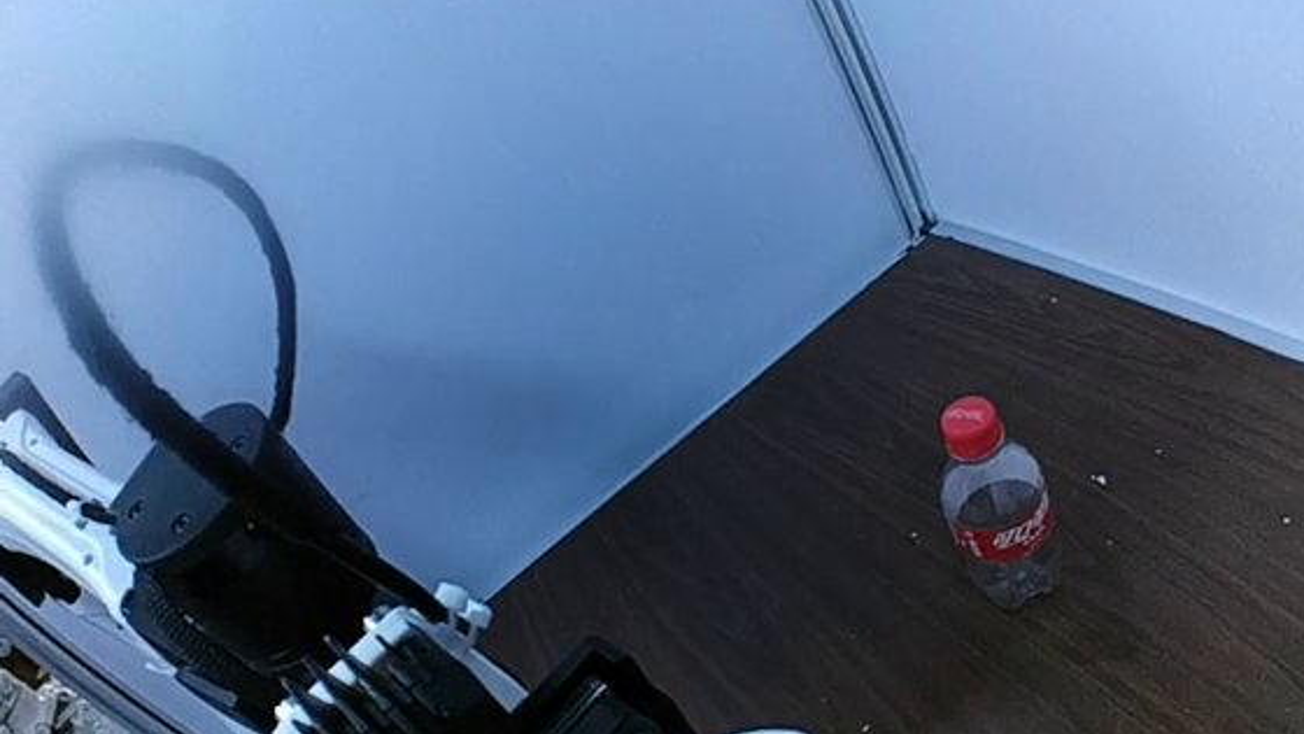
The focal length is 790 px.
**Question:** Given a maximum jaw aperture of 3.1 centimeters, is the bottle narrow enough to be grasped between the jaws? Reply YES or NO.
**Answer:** NO

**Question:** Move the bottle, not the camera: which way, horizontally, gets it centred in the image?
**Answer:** Left

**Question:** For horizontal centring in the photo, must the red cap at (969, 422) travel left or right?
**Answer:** Left

